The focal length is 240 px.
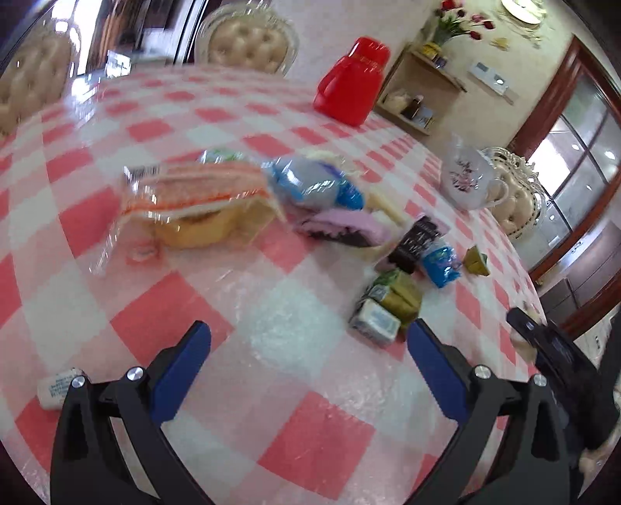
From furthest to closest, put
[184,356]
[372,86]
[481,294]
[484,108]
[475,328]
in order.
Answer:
1. [484,108]
2. [372,86]
3. [481,294]
4. [475,328]
5. [184,356]

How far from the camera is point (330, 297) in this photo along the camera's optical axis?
0.177 metres

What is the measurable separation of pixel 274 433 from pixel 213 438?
0.033m

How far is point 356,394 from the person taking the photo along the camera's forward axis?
13.5 centimetres

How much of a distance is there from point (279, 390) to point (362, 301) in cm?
9.0

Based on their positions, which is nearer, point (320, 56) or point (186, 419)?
point (186, 419)

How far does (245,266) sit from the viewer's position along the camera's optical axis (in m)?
0.163

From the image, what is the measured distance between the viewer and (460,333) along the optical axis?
214 mm

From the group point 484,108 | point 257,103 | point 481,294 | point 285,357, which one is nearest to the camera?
point 285,357

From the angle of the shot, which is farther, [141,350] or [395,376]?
[395,376]

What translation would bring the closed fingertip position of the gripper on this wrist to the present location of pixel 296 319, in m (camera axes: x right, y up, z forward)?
(-0.008, -0.007, 0.024)

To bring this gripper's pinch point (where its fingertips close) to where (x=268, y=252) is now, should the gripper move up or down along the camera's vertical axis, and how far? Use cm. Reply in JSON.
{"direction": "up", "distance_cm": 3.7}

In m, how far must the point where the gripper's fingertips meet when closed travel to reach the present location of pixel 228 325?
0.049

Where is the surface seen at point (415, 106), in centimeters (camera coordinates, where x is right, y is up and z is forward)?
(56.9, 79.9, 100.7)

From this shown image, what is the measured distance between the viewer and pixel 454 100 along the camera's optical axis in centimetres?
97.1

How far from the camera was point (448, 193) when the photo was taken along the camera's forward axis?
18.57 inches

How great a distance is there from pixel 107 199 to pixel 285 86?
651mm

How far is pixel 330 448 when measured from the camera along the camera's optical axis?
0.105 metres

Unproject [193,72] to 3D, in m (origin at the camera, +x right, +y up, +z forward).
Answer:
(-0.304, 0.477, 0.431)

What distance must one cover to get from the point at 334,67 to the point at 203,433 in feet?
2.067

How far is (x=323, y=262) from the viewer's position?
196 millimetres

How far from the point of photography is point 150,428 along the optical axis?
4.1 cm

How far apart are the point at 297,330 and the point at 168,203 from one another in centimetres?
10.9

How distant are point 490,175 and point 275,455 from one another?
1.961ft

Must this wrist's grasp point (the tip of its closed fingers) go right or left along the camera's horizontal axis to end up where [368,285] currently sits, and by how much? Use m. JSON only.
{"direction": "right", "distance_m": 0.051}

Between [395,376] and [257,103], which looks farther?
[257,103]

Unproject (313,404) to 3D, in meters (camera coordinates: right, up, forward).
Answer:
(0.003, -0.087, 0.121)
